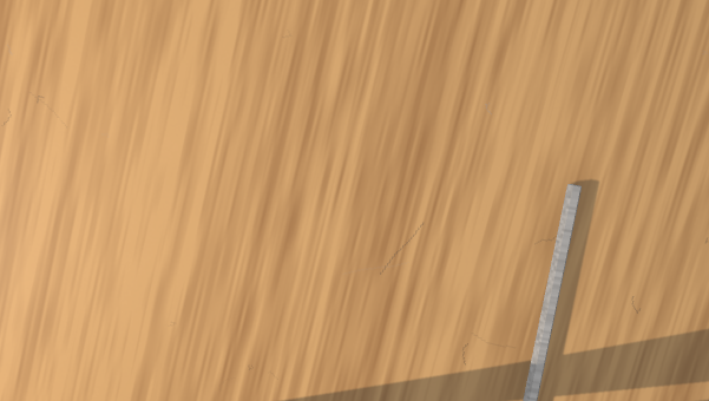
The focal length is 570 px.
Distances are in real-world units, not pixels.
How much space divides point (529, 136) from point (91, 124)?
0.340ft

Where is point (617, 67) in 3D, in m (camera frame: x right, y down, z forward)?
(0.062, -0.031, 0.131)

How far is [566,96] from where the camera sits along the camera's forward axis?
0.434ft

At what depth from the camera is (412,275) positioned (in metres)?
0.14

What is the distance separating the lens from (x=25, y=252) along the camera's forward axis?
0.451ft

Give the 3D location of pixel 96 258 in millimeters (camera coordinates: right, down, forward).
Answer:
(-62, 14, 138)

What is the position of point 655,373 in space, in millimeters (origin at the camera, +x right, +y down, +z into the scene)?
(75, 43, 142)

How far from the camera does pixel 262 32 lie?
0.428 feet

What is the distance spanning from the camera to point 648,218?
136 millimetres

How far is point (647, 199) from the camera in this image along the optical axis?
0.446 ft

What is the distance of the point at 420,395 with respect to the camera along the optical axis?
0.468 ft

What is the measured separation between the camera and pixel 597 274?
138mm

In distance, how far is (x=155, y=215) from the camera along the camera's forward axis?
0.447 feet
